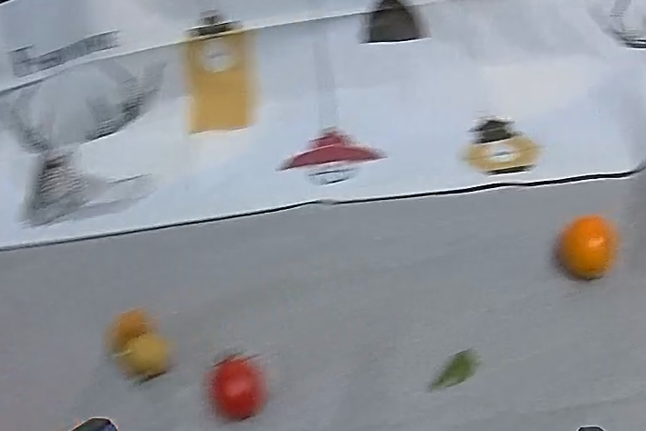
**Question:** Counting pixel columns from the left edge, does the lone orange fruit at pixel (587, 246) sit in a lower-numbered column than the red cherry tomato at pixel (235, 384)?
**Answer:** no

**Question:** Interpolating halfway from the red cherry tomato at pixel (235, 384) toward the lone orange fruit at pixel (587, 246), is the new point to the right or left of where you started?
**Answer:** right

